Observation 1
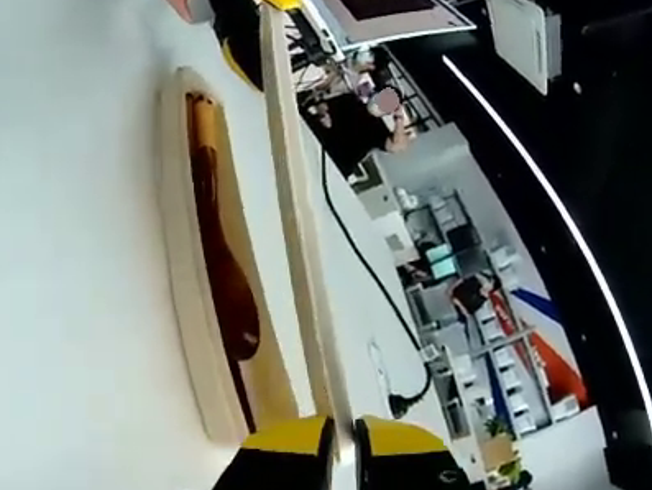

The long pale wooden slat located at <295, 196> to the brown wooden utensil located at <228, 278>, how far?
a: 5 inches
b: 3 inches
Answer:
b: 3 inches
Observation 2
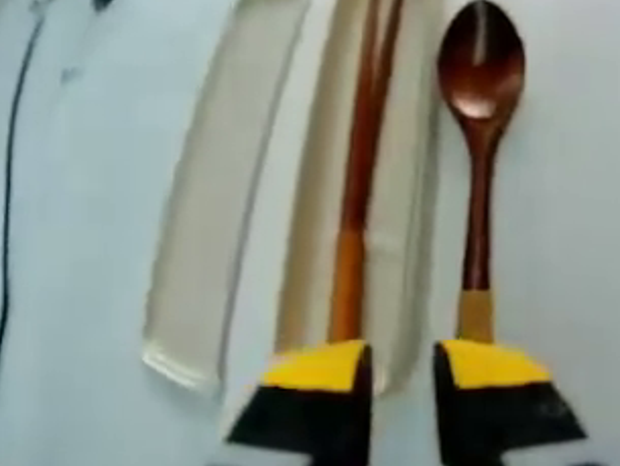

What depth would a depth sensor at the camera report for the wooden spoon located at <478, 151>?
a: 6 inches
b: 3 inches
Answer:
a: 6 inches
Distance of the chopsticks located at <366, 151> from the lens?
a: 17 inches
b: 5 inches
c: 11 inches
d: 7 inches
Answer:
d: 7 inches
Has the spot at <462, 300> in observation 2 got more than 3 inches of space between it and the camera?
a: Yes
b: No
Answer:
a: Yes
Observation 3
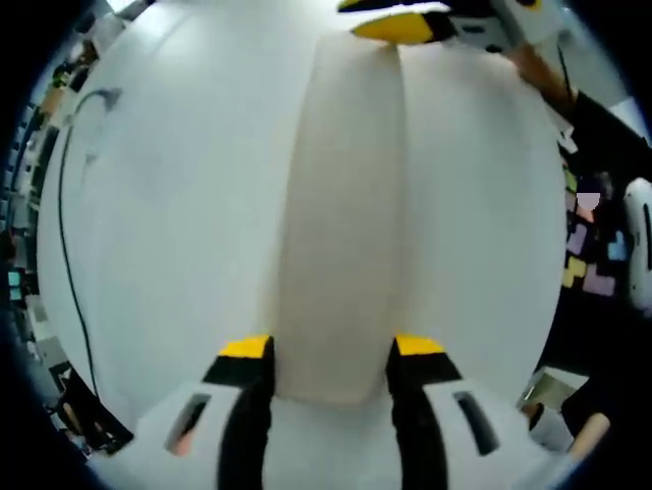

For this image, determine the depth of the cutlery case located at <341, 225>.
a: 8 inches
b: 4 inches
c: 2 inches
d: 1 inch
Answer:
b: 4 inches
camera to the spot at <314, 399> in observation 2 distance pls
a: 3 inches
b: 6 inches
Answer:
a: 3 inches
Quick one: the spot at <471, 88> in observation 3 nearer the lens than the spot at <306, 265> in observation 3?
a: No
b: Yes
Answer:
a: No
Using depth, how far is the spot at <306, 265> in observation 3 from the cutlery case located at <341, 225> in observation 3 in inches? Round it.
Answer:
1 inch.
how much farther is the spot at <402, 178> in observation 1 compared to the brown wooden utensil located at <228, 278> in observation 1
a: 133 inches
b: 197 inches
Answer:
b: 197 inches
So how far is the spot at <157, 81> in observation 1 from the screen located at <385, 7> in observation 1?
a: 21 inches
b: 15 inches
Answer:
a: 21 inches
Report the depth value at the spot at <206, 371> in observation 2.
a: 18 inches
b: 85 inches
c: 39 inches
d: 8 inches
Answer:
d: 8 inches
